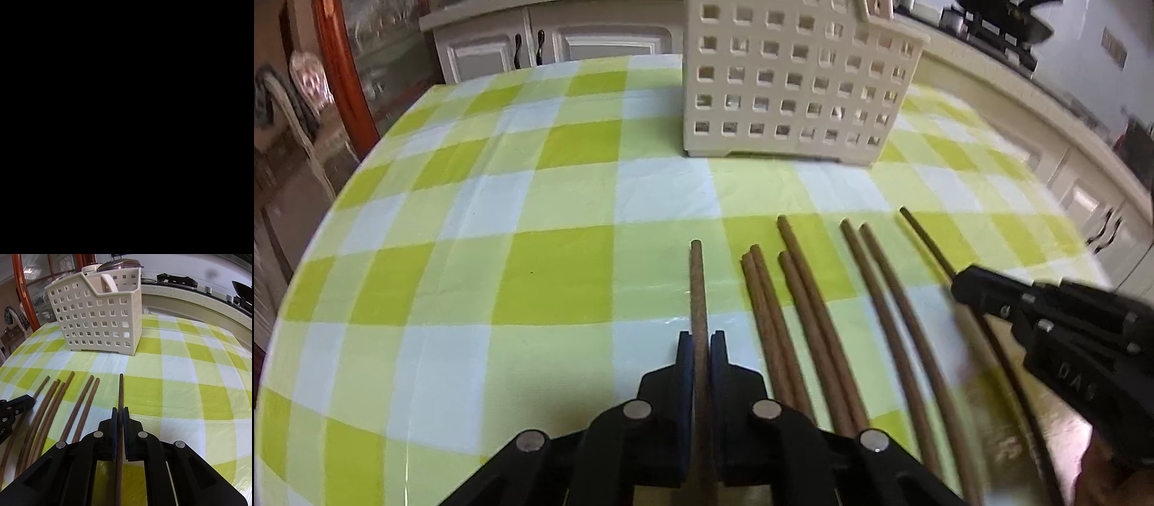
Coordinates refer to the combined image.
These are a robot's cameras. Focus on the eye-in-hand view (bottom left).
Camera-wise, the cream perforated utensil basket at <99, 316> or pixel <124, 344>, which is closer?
the cream perforated utensil basket at <99, 316>

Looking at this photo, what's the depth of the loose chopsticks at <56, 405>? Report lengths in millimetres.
143 mm

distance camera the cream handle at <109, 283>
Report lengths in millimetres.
155 mm

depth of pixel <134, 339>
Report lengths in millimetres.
177 mm

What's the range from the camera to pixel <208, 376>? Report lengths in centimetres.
16.2 cm

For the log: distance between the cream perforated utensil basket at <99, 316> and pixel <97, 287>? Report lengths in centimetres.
6.1 cm

